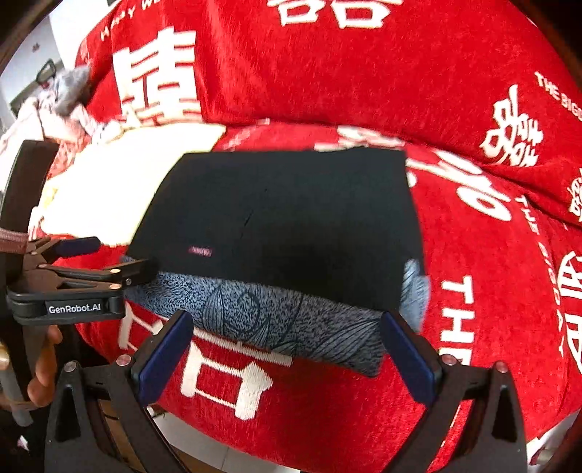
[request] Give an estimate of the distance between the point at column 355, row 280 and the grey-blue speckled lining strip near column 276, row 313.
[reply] 5.3 cm
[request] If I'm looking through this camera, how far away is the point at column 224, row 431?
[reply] Roughly 15.3 cm.
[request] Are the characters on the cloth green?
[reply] No, the characters on the cloth are white.
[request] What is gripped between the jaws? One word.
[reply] Nothing
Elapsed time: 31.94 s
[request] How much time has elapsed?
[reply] The elapsed time is 31.94 s.
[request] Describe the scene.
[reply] A folded dark garment with a patterned grey-blue strip lies on a red cloth printed with white characters and drawings. Open gripper jaws reach in from the bottom, and another black device with a hand near it is at the left. Pale fabric and other items are at the upper left.
